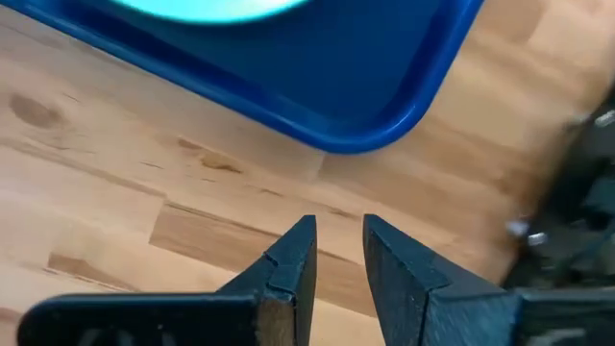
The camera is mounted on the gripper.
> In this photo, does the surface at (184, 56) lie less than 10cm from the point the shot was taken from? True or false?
False
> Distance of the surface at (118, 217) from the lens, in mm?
Approx. 239mm
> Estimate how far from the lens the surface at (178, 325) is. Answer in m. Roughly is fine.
Approx. 0.04m
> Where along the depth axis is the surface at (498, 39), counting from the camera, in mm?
Approx. 246mm
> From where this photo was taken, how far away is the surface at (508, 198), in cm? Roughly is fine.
Approx. 28cm
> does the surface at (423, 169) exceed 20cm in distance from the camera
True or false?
True
